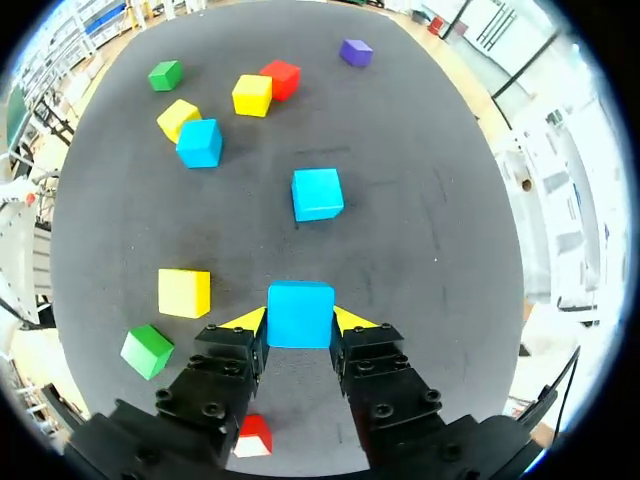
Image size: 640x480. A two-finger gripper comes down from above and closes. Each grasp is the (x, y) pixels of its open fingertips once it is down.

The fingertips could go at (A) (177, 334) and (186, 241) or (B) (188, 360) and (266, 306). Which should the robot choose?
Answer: A

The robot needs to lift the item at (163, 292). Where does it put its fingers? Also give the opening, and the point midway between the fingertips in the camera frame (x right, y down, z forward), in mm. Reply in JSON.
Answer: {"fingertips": [[152, 291], [235, 295]], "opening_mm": 72, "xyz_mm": [-85, 46, 134]}

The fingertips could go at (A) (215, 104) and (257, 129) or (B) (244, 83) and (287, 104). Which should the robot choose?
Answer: B

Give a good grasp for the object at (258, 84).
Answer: [[233, 82], [294, 111]]

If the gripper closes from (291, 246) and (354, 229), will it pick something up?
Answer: No

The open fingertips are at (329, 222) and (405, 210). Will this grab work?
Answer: No

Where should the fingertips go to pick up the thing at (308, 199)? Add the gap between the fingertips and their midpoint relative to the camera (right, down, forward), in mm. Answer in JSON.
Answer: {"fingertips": [[279, 201], [345, 199]], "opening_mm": 52, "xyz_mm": [5, -25, 161]}

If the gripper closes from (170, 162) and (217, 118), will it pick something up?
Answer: Yes

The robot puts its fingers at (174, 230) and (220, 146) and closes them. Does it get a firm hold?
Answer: No

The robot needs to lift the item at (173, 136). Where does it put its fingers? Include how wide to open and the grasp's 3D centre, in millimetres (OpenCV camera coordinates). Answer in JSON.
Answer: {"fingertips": [[162, 161], [222, 113]], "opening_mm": 72, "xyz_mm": [-104, -88, 158]}

